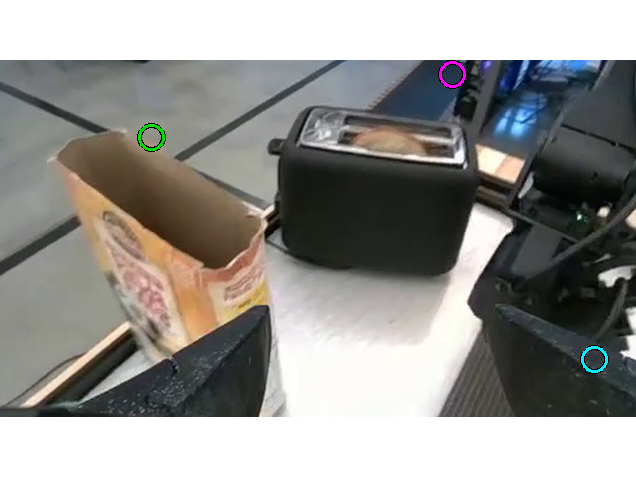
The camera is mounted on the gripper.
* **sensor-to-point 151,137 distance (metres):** 2.3
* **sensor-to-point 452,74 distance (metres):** 2.9
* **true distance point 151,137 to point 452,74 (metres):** 2.0
